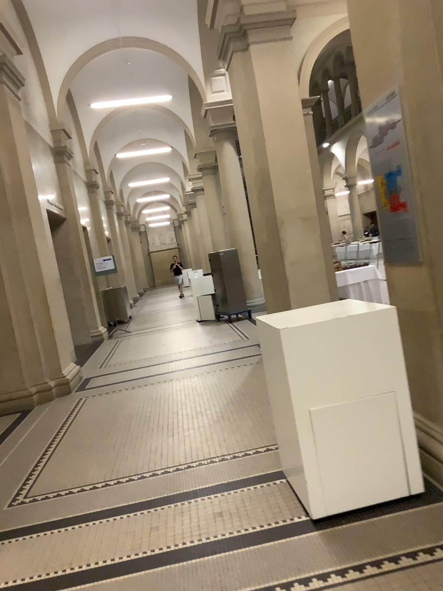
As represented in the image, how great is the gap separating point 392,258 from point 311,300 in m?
0.61

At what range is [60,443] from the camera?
431 centimetres

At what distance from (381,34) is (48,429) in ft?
14.1

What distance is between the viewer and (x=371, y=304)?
2.50 m

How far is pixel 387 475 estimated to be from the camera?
2.49 metres

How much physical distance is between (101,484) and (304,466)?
156cm

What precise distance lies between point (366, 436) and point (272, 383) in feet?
1.84

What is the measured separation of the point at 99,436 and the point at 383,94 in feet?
11.3

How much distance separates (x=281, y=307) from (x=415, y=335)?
828 mm

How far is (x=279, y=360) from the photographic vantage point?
251 cm

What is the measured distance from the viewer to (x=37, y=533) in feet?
9.28

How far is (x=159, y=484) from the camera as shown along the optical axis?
316 centimetres

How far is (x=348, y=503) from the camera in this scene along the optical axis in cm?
247

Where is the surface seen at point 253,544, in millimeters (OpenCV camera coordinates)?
(151, 1204, 2357)

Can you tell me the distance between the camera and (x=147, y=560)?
2.37 metres

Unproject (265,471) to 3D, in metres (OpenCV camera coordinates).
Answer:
(0.27, 1.11, 3.09)

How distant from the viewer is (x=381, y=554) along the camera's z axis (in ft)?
7.00

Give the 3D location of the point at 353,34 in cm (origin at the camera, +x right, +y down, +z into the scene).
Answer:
(71, -141, 268)
